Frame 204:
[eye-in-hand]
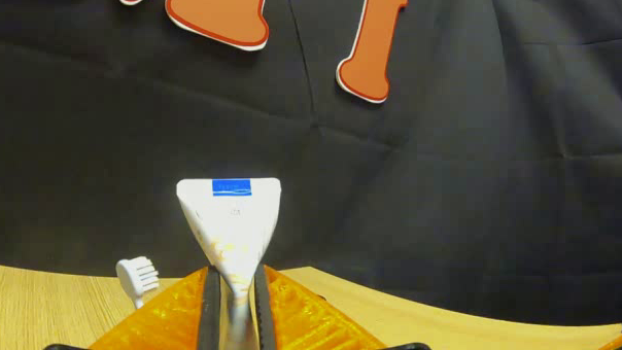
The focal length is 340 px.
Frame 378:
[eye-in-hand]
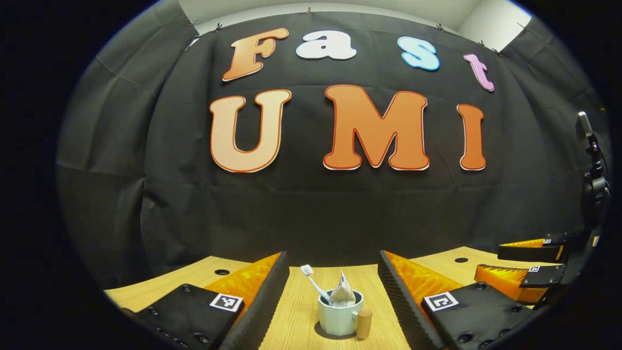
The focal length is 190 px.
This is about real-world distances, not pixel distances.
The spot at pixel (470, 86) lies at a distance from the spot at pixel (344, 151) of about 30.2 inches.
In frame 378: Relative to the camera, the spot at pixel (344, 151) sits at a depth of 22.5 inches.
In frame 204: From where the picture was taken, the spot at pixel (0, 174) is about 9.8 inches away.
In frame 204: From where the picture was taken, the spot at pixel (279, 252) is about 22.9 inches away.
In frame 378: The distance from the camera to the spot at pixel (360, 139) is 22.5 inches.
